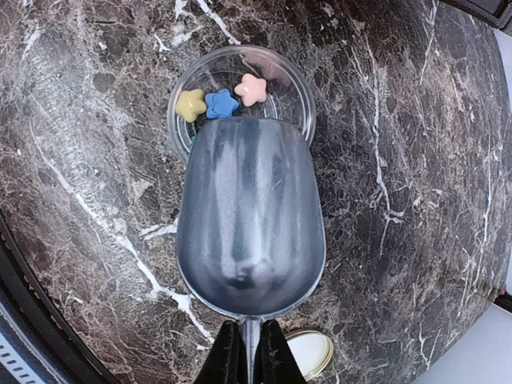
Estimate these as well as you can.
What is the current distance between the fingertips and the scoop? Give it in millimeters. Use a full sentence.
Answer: The gap between the jaw tips and the scoop is about 22 mm.
